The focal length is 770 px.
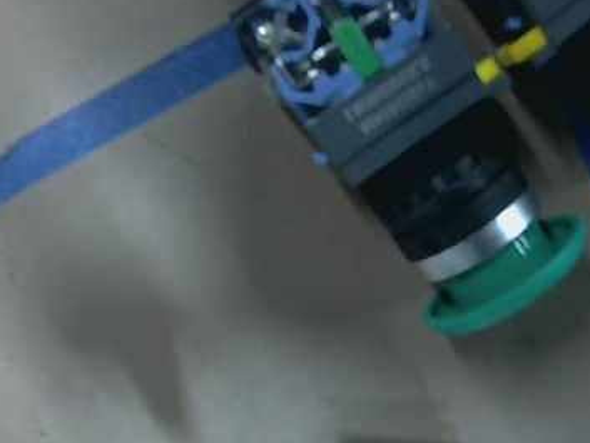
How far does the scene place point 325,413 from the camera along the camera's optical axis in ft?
0.613

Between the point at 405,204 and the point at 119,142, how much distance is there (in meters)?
0.067

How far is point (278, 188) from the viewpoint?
17.8cm

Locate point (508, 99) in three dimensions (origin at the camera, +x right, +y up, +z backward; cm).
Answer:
(4.8, 2.8, -17.5)

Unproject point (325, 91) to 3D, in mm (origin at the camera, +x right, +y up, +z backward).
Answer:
(6, 24, -145)

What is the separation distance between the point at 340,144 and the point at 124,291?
0.220 feet

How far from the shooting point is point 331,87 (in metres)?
0.145

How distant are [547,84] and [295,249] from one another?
0.068m

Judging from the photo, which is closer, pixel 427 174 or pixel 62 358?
pixel 427 174

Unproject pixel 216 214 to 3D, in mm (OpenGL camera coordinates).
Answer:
(-18, 1, -179)

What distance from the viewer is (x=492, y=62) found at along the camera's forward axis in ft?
0.491

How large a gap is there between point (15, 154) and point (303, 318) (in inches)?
2.92

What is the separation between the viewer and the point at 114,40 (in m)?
0.172

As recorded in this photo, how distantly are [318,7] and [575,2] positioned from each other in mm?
47

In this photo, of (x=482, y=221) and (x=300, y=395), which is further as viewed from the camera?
(x=300, y=395)

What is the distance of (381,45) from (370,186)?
0.028 metres

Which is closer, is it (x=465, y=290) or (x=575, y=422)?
(x=465, y=290)

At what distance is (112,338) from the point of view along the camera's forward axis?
18.3 centimetres

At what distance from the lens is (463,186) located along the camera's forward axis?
0.147 m

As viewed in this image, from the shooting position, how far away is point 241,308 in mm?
182

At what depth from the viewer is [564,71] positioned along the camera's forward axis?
0.158 m
